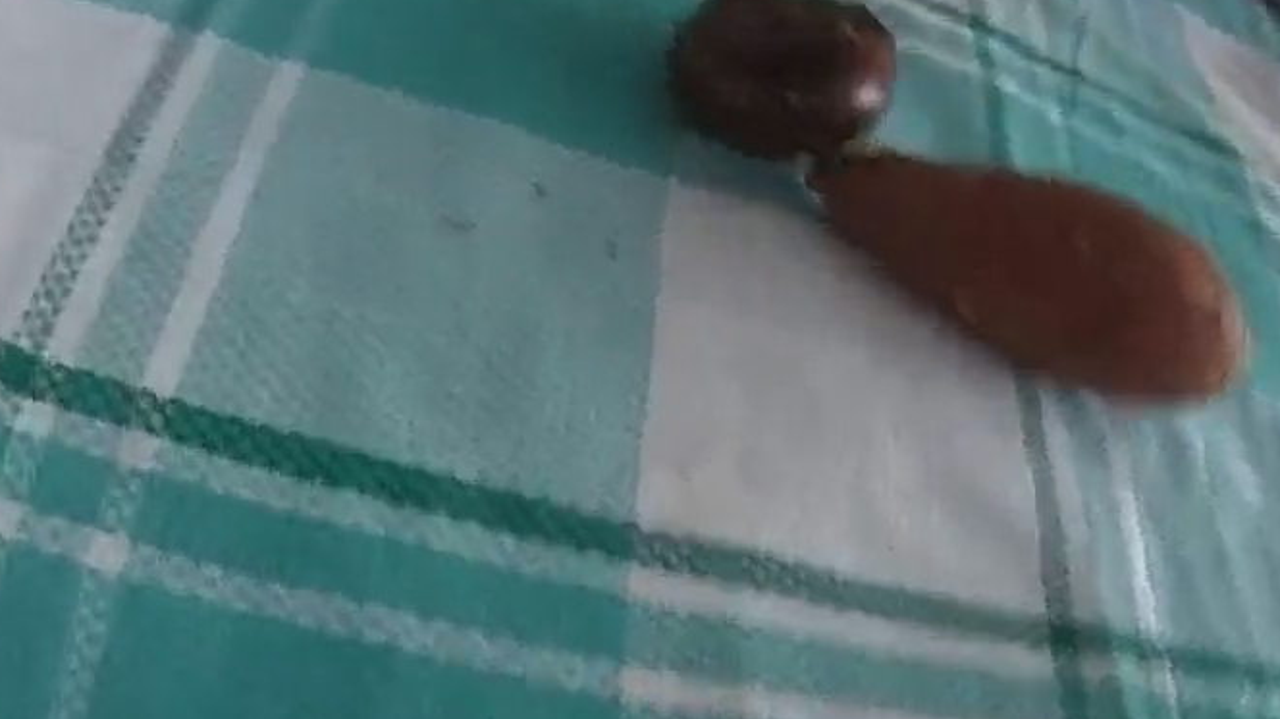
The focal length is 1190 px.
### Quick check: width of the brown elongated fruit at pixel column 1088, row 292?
Around 3.6 centimetres, I'd say.

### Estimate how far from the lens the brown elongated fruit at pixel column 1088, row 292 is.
Roughly 22.3 centimetres.

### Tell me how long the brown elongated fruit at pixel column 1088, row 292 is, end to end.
Around 9.1 centimetres, longest side.

